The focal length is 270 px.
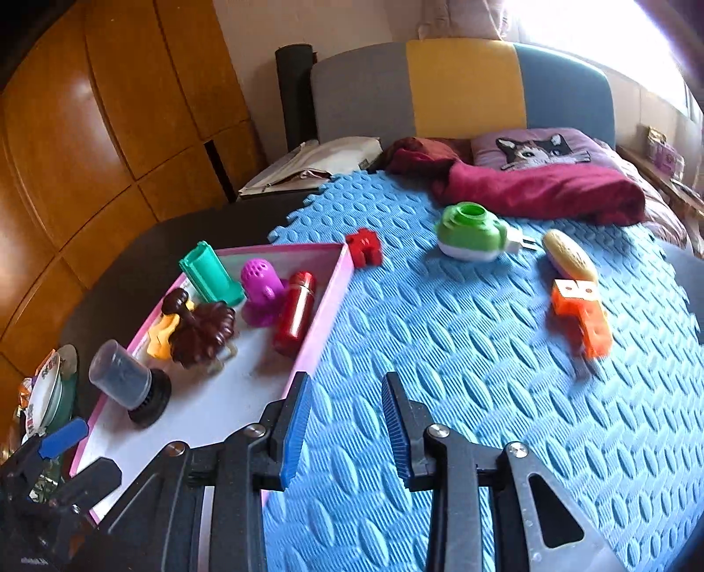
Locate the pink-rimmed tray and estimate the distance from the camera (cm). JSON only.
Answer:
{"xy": [328, 303], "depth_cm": 18.7}

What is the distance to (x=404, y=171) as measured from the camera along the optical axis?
38.5cm

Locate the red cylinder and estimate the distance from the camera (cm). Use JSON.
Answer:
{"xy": [293, 313], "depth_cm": 18.9}

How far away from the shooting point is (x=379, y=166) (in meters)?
0.680

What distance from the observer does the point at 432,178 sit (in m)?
0.336

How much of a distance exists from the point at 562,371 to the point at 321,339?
172 mm

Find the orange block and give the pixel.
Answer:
(583, 315)

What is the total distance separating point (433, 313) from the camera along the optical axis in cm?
19.6

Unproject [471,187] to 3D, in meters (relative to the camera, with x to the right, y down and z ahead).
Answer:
(0.143, -0.136, 0.262)

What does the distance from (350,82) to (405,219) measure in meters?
0.816

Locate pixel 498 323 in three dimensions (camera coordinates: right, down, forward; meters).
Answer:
(0.113, 0.012, 0.177)

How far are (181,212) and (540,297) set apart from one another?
117.3 cm

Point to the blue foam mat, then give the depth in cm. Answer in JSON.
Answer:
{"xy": [462, 352], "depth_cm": 16.8}

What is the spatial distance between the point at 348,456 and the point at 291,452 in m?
0.075

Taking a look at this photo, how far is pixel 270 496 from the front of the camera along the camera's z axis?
0.127 metres

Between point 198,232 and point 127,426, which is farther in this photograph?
point 198,232

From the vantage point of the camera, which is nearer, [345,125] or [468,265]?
[468,265]

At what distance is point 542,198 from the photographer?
23.7 cm

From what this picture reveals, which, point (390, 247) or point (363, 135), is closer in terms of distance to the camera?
point (390, 247)

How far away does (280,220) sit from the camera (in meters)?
0.402

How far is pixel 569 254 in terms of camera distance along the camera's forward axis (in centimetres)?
16.9
